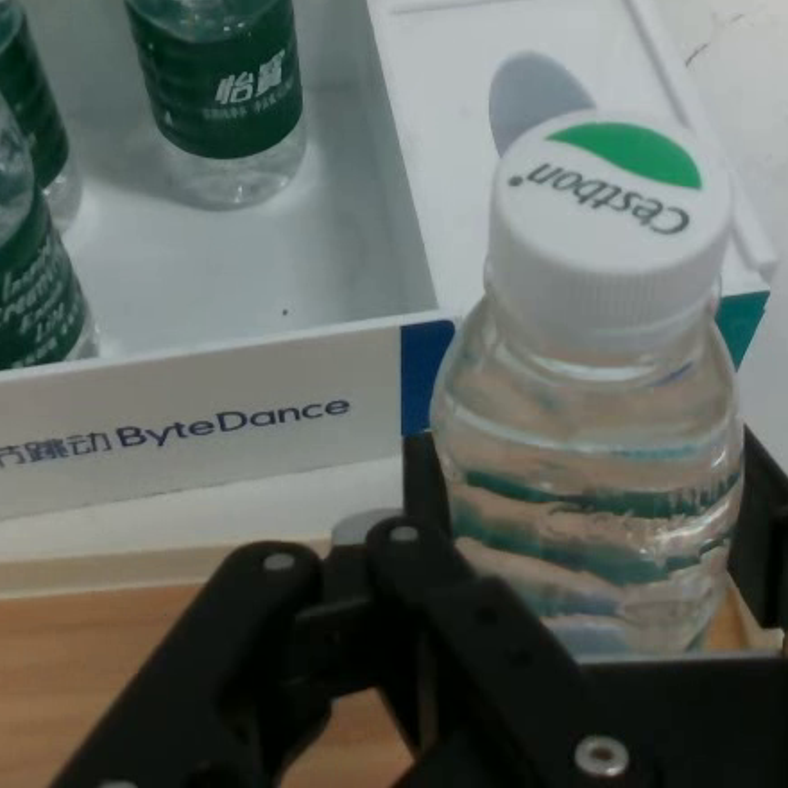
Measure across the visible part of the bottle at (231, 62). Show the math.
Physical size ≈ 5.6 cm
Opposite edges: (144, 71), (295, 56)
Apparent size = √((295 − 144)² + (71 − 56)²) = 152 px
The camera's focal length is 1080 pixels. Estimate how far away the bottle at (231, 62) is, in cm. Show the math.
Distance = focal length × physical size / apparent size = 1080 × 5.6 / 152 = 39.8 cm
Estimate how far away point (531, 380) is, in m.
0.159
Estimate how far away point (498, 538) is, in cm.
17.6
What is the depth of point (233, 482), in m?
0.385
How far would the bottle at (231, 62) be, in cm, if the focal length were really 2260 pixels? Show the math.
Distance = focal length × physical size / apparent size = 2260 × 5.6 / 152 = 83.3 cm
